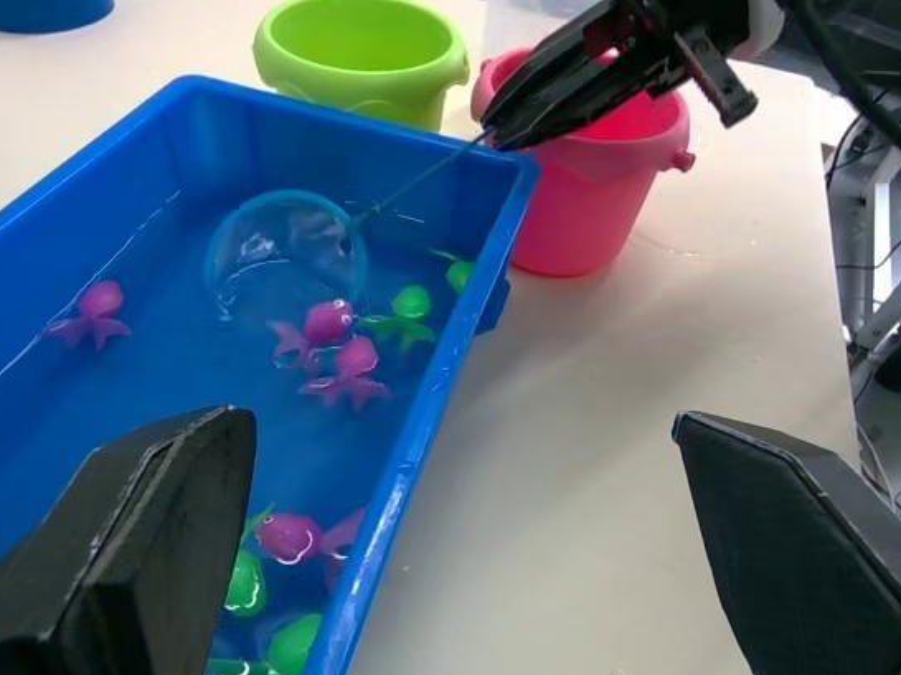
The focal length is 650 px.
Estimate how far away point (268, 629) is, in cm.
22.5
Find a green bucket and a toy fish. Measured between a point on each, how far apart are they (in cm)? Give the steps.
Green bucket: pixel (375, 56), depth ≈ 40.7 cm
Toy fish: pixel (99, 302), depth ≈ 29.6 cm
Gap in the image plane ≈ 20.5 cm
Depth gap = 40.7 - 29.6 = 11.1 cm
Distance = √(gap in the image plane² + depth gap²) = √(20.5² + 11.1²) = 23.3 cm
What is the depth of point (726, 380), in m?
0.36
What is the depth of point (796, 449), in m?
0.07
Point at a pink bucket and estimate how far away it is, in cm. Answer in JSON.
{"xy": [603, 167], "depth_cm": 31.0}
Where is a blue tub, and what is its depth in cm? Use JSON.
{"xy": [18, 401], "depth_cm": 27.0}
